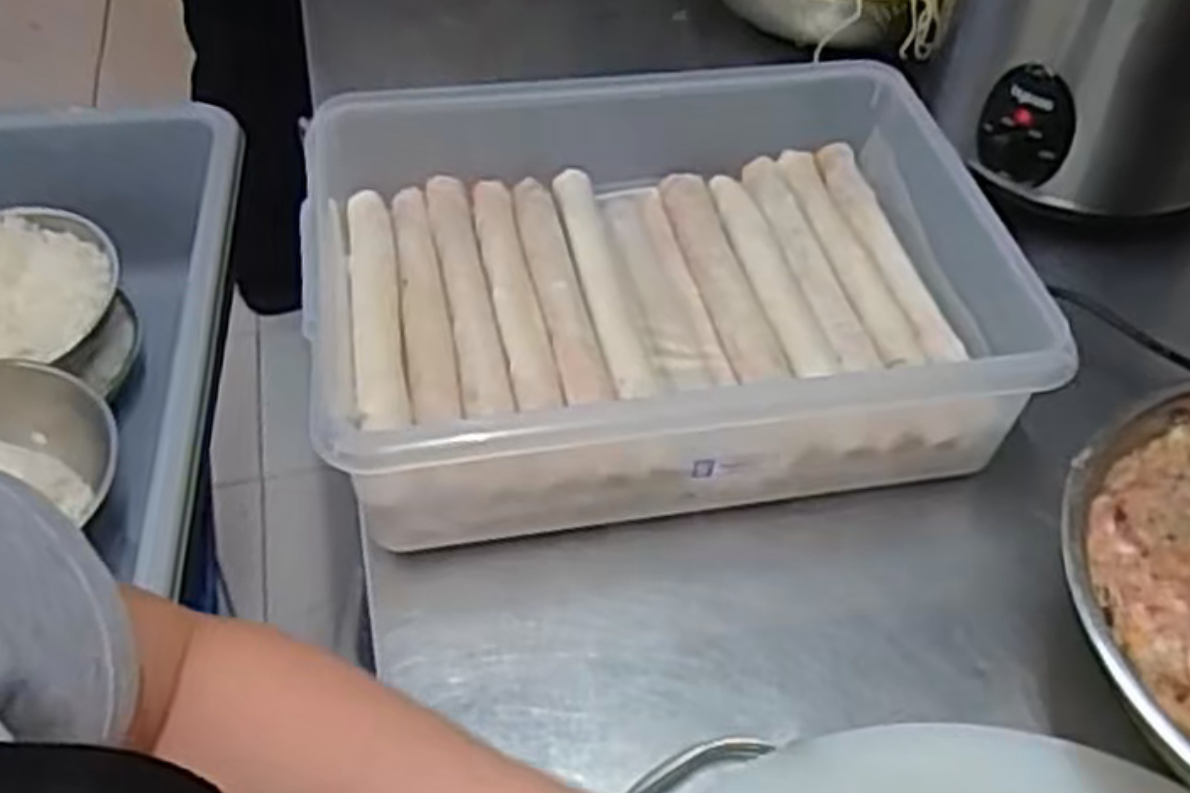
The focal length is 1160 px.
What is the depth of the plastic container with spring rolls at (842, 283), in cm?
62.9
